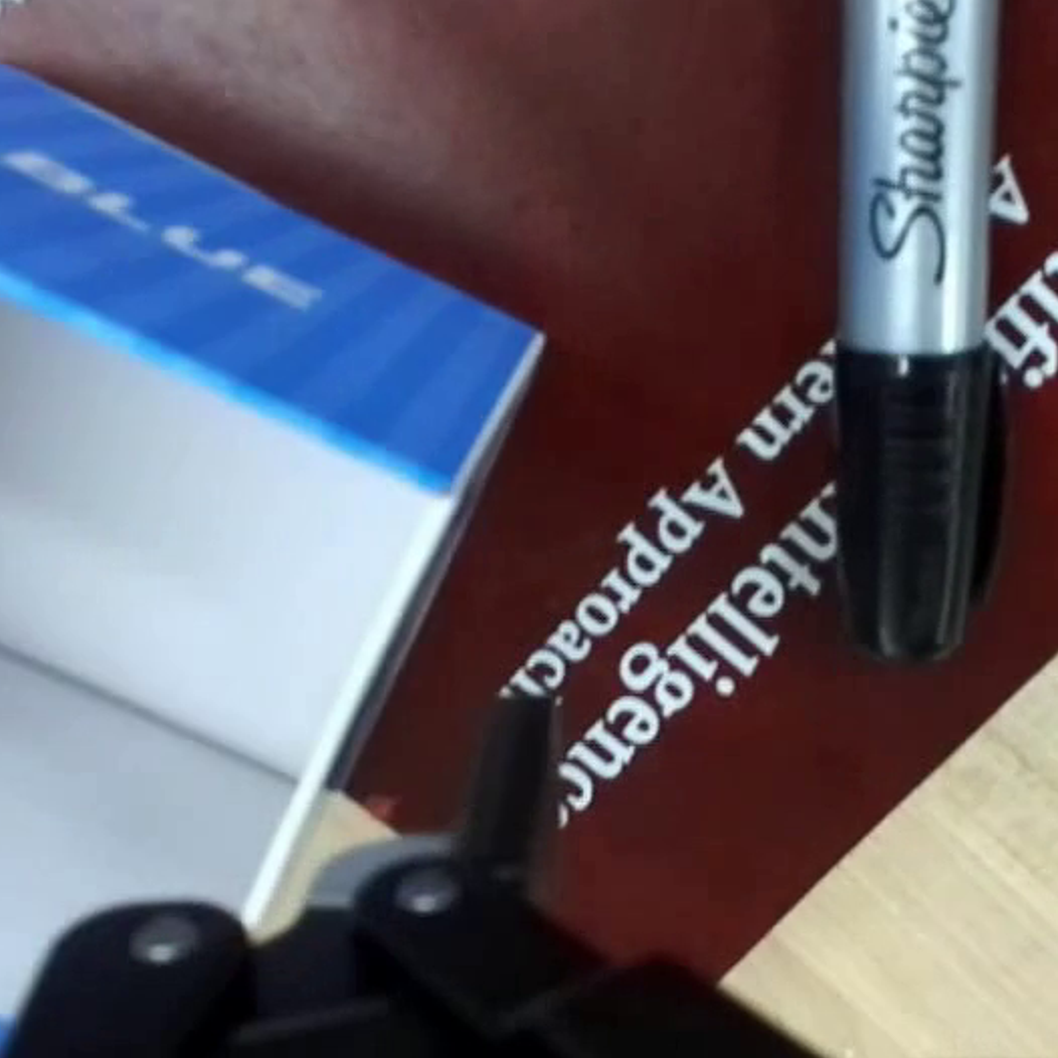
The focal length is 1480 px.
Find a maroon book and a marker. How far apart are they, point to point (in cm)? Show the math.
Maroon book: at (501, 65), depth: about 21.6 cm
Marker: at (894, 461), depth: about 21.4 cm
Gap in the image plane: about 8.1 cm
Depth gap = 21.6 - 21.4 = 0.2 cm
Total distance = sqrt(gap in the image plane^2 + depth gap^2) = sqrt(8.1^2 + 0.2^2) = 8.1 cm
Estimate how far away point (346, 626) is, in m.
0.242
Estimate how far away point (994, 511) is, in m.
0.225
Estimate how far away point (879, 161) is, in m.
0.201
